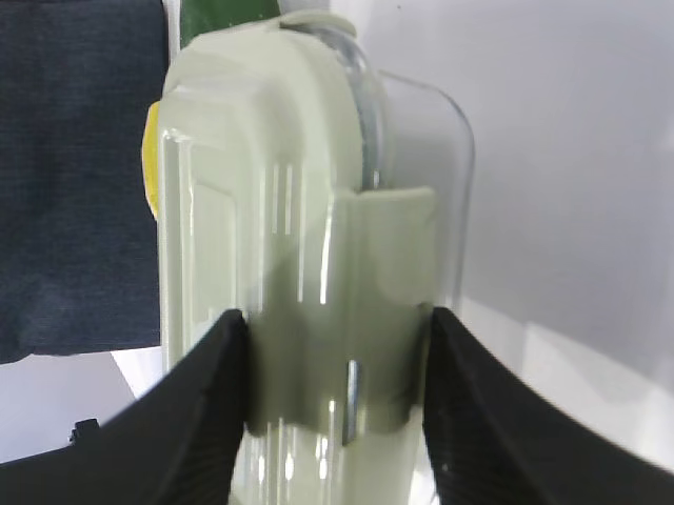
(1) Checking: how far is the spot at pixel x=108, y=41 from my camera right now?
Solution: Estimated at 11.9 inches.
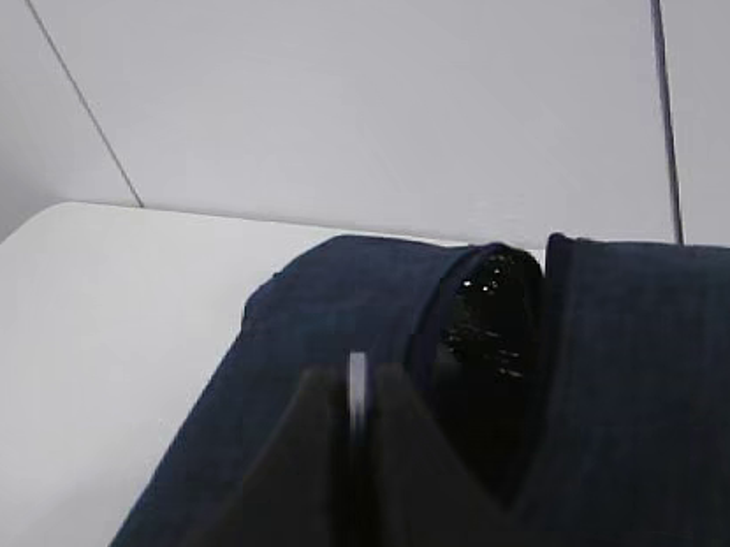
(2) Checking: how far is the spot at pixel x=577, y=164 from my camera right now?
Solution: Estimated at 17.7 inches.
